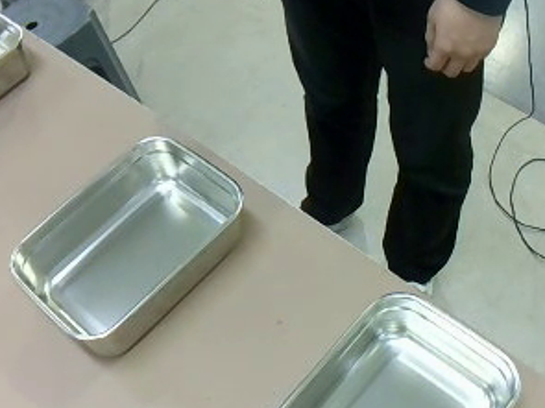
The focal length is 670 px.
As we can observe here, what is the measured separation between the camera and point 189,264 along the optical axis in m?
0.522

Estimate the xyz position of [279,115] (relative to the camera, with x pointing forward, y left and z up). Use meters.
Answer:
(1.922, -0.020, 0.257)

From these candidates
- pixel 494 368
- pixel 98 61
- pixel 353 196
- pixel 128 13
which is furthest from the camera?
pixel 128 13

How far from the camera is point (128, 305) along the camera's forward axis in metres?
0.554

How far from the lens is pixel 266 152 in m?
1.846

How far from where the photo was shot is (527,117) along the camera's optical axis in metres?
1.823

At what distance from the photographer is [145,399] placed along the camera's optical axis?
1.668ft

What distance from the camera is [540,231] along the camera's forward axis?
1586 millimetres

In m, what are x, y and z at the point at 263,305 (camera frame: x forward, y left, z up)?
(0.550, 0.008, -0.084)

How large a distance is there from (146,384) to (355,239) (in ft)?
3.734

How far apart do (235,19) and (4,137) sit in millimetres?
1620

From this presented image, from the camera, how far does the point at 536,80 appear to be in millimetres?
1922

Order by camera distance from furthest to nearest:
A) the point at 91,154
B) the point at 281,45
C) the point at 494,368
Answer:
1. the point at 281,45
2. the point at 91,154
3. the point at 494,368

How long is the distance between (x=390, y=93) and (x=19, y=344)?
0.710m

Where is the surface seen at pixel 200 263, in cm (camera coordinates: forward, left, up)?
(54.0, 5.9, -4.8)

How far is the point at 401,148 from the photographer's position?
1151 millimetres

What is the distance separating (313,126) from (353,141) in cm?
8.8

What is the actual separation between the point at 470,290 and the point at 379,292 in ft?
3.408

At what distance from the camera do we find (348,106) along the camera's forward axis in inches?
48.79

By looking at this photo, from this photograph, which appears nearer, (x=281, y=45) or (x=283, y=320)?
(x=283, y=320)

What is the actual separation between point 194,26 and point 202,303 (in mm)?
1797

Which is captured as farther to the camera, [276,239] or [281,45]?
[281,45]

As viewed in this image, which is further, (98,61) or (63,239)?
(98,61)
